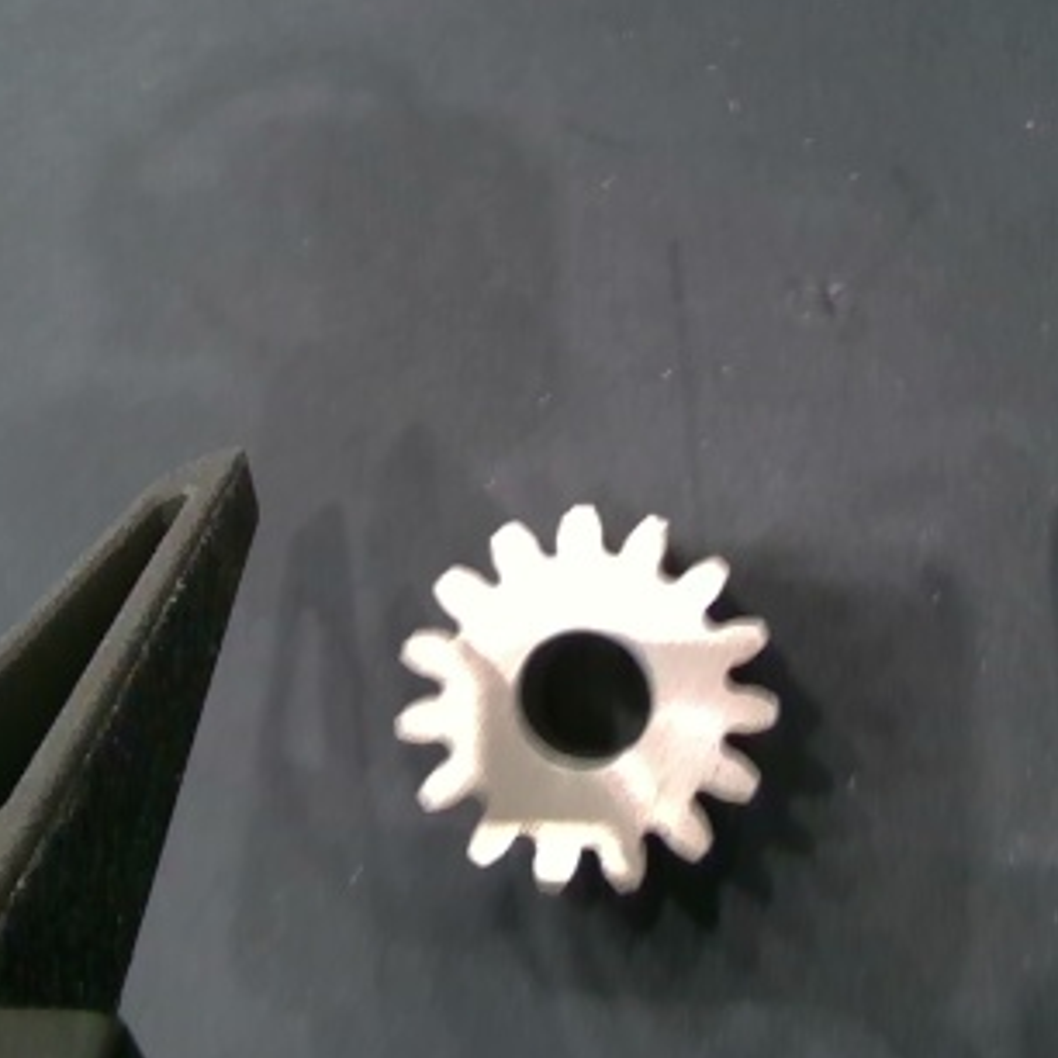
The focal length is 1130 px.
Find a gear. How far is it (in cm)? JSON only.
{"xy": [579, 796], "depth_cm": 12.4}
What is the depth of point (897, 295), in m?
0.153
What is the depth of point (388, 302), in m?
0.158
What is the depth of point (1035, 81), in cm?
15.5
